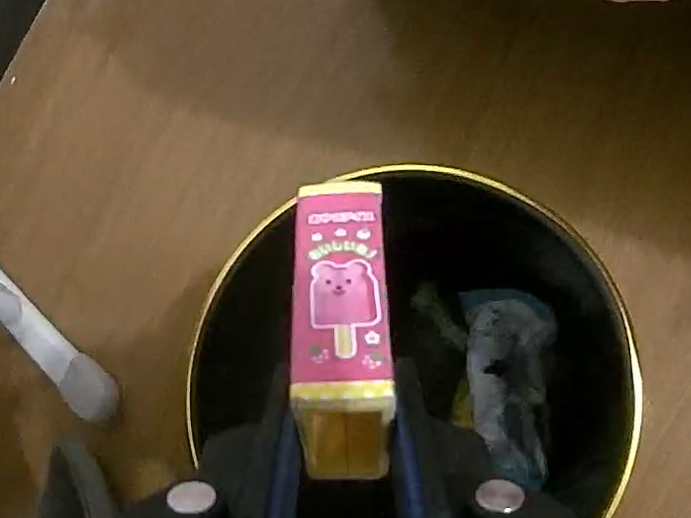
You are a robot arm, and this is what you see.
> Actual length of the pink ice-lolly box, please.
6 cm
